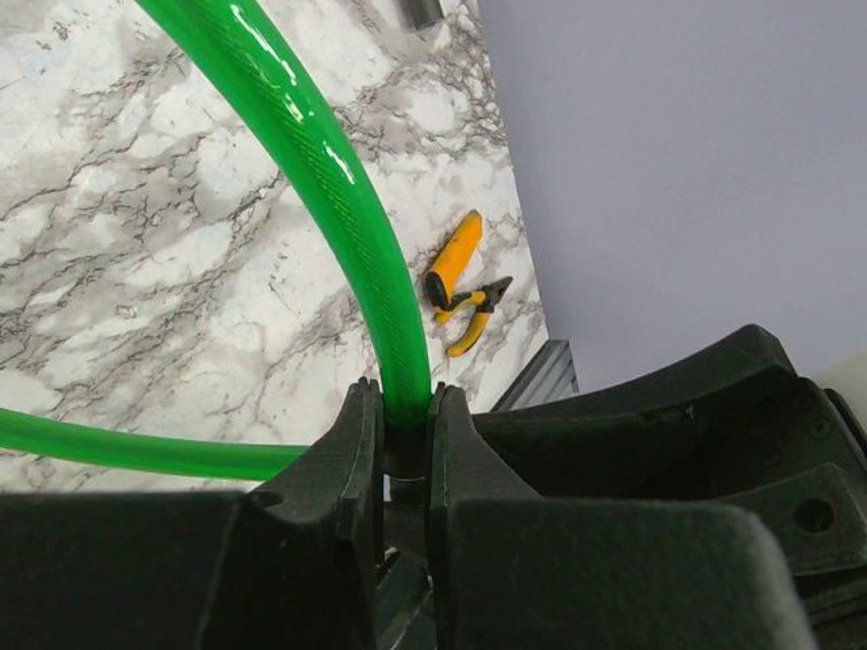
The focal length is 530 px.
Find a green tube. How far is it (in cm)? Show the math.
Pixel: (29, 434)
Endpoints: (148, 470), (152, 436)
Span in the image = √((152 − 148)² + (470 − 436)²) = 34 px
Actual span ≈ 1.1 cm
Distance from the camera = focal length × actual span / span in the image = 530 × 1.1 / 34 = 17.1 cm
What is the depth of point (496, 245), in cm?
63.0
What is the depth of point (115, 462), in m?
0.17
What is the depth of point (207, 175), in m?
0.33
